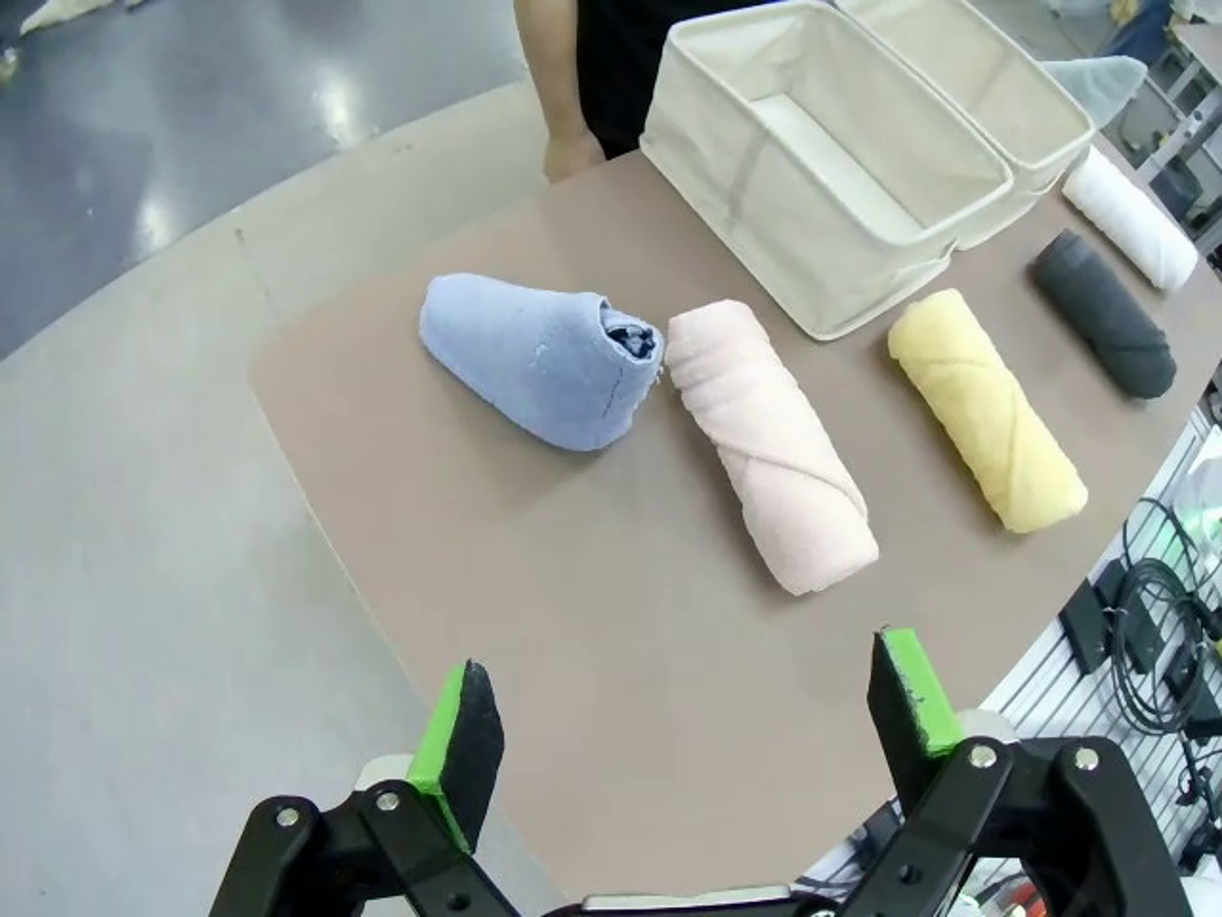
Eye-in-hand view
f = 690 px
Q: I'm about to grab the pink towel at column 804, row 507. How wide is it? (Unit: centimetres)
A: Roughly 7.5 cm.
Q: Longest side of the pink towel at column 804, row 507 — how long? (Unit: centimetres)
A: I'd put the pink towel at column 804, row 507 at 21.7 cm.
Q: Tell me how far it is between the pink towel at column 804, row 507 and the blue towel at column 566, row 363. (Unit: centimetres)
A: Close to 19.1 cm.
